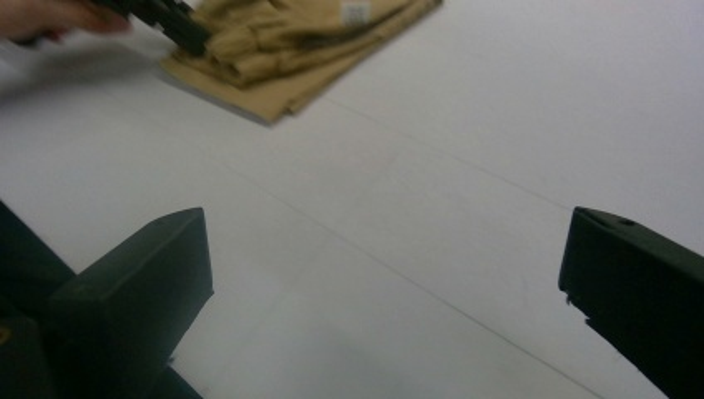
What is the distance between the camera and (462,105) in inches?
10.74

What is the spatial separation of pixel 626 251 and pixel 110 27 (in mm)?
348

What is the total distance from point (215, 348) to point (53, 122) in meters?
0.24

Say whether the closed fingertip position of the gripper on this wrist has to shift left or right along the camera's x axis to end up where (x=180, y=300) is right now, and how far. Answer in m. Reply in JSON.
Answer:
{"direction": "left", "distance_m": 0.045}

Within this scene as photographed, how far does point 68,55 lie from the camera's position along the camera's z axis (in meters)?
0.34

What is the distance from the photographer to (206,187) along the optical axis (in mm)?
247

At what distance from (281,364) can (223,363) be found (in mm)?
31

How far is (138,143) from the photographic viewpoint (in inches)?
10.77

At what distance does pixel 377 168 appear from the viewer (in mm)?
246

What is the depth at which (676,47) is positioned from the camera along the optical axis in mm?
294

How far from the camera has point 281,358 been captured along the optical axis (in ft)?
0.61

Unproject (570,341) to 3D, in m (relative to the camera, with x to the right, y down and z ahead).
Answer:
(0.111, 0.071, 0.180)

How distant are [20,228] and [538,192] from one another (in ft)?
1.12

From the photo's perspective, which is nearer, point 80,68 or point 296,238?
point 296,238

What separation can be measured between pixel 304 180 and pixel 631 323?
19.7 cm

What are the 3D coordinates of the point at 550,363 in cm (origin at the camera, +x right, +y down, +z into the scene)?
(9.8, 8.0, 17.5)

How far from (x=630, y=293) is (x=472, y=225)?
146 mm

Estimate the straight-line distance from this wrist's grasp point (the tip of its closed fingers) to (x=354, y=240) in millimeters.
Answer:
107

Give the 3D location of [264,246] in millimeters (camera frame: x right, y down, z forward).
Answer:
(-52, 28, 220)

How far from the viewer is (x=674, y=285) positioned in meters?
0.07

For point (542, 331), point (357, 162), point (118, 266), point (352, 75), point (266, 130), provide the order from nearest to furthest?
point (118, 266)
point (542, 331)
point (357, 162)
point (266, 130)
point (352, 75)

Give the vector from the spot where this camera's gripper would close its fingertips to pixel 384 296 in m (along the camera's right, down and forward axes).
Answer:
(0.010, 0.045, 0.086)

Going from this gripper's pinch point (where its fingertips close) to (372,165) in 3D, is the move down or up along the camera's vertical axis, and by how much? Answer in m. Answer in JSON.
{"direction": "up", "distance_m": 0.032}

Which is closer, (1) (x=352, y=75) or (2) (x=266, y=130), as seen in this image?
(2) (x=266, y=130)

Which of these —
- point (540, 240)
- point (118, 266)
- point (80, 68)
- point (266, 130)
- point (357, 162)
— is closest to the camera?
point (118, 266)

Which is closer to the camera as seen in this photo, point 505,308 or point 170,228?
point 170,228

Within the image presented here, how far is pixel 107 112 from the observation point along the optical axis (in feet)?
0.97
